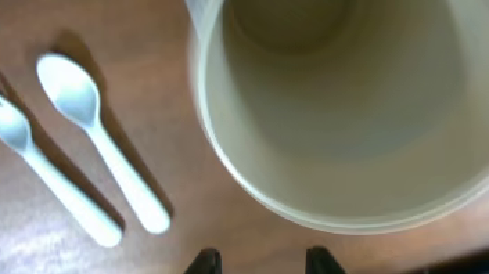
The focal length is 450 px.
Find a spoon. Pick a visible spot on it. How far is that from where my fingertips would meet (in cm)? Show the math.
Where the fingertips would meet: pixel (264, 270), depth ≈ 9.5 cm
Spoon: pixel (68, 85), depth ≈ 30.7 cm
Forward = object depth - fingertip depth = 30.7 - 9.5 = 21.2 cm
Right of the fingertips ≈ -13.7 cm
Down from the fingertips ≈ -5.2 cm
Straight-line distance = √(forward² + right² + down²) = √(21.2² + (-13.7)² + (-5.2)²) = 25.8 cm
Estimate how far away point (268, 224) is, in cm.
36.8
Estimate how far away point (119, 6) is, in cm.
29.5
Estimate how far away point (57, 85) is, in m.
0.31
